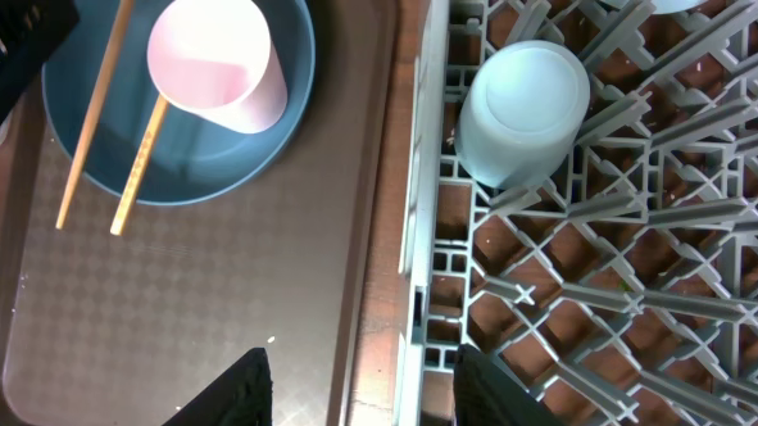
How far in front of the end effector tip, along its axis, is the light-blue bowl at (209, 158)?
around 0.250 m
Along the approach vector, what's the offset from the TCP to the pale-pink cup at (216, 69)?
around 0.189 m
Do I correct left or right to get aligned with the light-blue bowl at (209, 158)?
left
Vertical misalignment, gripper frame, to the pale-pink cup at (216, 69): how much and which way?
0.055 m up
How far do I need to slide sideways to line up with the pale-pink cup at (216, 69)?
0.082 m to the left
